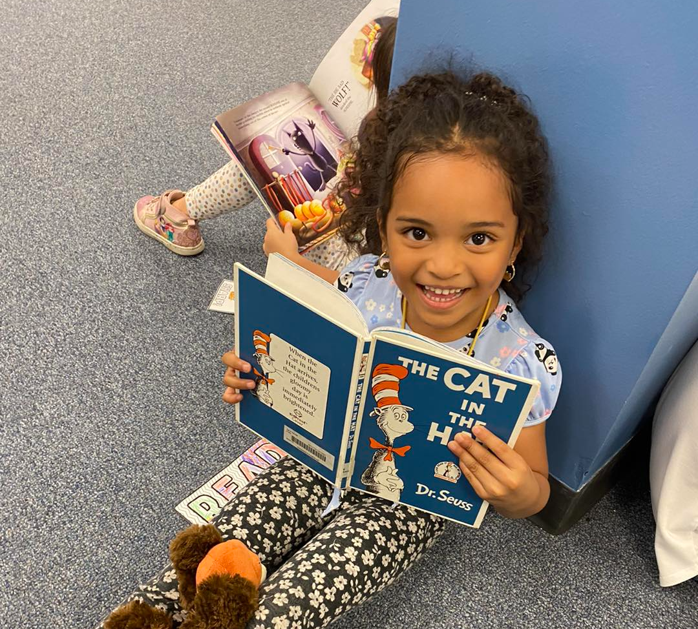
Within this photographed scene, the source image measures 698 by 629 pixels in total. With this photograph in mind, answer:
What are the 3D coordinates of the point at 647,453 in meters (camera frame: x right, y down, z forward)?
(0.49, 0.23, 1.12)

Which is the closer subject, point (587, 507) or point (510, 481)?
point (510, 481)

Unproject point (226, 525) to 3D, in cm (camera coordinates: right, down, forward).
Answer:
(-15, 26, 85)

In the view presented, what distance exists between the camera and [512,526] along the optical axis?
1.07 metres

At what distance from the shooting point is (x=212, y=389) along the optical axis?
122 cm

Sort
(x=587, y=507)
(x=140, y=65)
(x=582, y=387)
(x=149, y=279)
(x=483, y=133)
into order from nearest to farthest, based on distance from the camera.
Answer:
(x=483, y=133) → (x=582, y=387) → (x=587, y=507) → (x=149, y=279) → (x=140, y=65)

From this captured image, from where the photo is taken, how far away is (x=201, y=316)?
1.35 metres

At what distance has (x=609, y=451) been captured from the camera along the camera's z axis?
3.19 ft

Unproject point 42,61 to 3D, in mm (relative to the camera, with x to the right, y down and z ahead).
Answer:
(-878, -726, 1949)

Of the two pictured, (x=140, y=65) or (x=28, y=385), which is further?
(x=140, y=65)

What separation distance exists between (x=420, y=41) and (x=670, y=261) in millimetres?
388

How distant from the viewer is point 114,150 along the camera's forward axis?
1.69m

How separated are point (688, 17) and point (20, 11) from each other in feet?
7.08

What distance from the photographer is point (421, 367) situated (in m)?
0.72

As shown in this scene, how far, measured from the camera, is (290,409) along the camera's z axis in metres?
0.84

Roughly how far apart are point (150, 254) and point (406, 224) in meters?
0.87

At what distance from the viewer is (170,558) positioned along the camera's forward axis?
2.53ft

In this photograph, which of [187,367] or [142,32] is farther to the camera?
[142,32]

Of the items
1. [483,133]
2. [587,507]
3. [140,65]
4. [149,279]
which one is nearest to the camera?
[483,133]

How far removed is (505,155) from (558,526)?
24.0 inches

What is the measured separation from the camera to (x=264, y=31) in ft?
7.07

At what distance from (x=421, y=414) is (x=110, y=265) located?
0.91m

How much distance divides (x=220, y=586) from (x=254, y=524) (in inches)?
6.2
